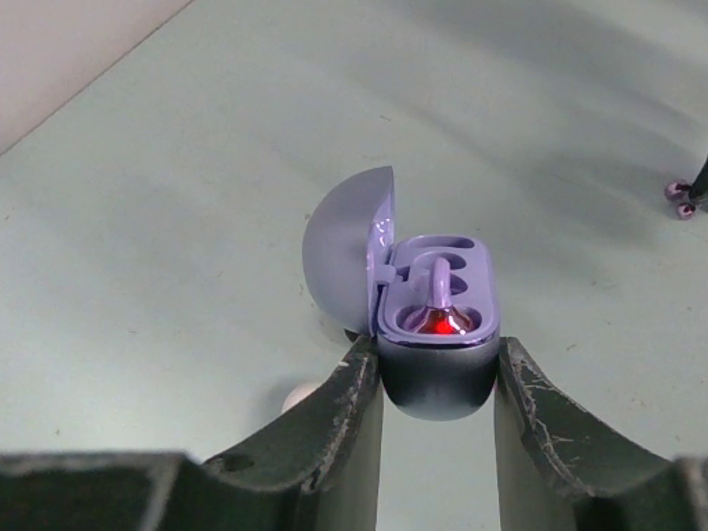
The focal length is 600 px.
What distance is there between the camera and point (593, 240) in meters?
0.403

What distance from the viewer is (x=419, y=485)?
35.5 centimetres

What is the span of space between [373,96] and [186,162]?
15.8 cm

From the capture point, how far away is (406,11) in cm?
53.6

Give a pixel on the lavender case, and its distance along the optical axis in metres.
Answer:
(438,275), 0.131 metres

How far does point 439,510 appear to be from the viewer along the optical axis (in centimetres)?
34.6

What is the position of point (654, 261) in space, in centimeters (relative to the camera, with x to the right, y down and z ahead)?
(20.9, -0.3, 38.7)

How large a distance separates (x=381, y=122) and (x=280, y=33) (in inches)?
5.54

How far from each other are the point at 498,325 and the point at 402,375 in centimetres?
2.4

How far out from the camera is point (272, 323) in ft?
1.387

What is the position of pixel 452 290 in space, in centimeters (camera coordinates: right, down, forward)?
(2.3, 0.6, 13.8)

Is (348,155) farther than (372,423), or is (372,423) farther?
(348,155)

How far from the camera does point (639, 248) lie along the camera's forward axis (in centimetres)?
39.4

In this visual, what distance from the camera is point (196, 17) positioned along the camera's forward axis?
0.574 meters

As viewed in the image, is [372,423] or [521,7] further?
[521,7]

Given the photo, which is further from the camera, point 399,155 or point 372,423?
point 399,155

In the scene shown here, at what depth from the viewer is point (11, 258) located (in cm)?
48.8

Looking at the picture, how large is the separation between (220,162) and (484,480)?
0.449 metres
